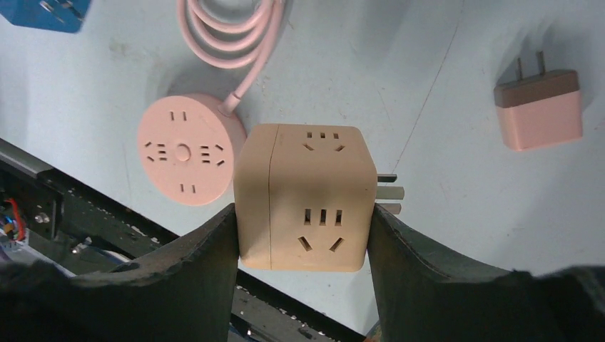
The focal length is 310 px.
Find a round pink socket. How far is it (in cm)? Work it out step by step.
Location: (190, 140)
Edge pixels: (170, 198), (205, 94)
Apparent size = √((205 − 170)² + (198 − 94)²) = 110 px
Physical size ≈ 10.3 cm
Depth = focal length × physical size / apparent size = 310 × 10.3 / 110 = 29.0 cm
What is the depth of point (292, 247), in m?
0.130
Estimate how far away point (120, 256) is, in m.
0.372
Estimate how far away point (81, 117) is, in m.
0.330
